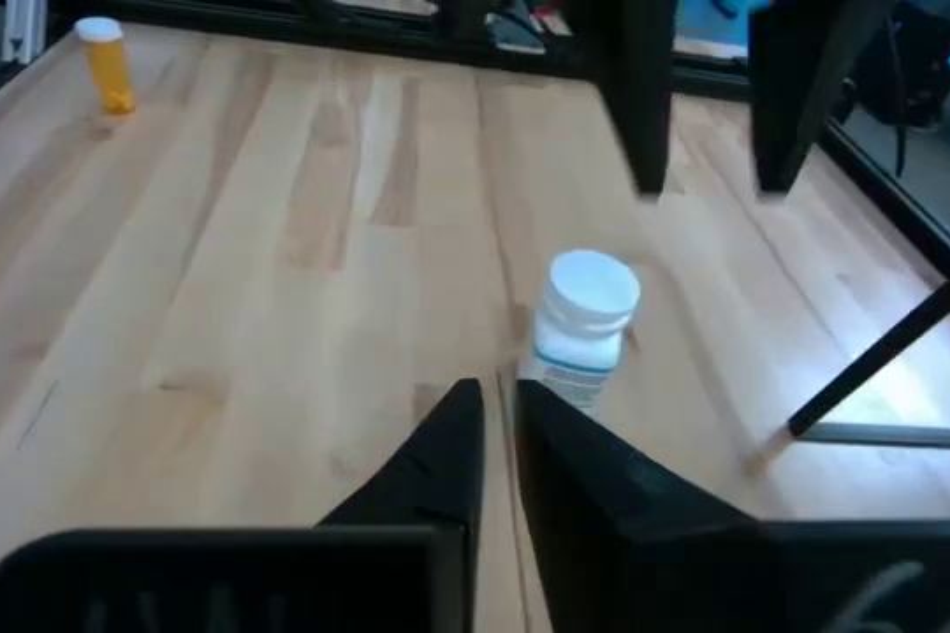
Q1. How far must the end effector travel sideways and vertically to aim directly at the orange bottle near (106,64)?
A1. Left: 25.9 centimetres, then up: 8.3 centimetres

Q2. How far forward until the jaws are level with the orange bottle near (106,64)?
A2. 34.4 centimetres

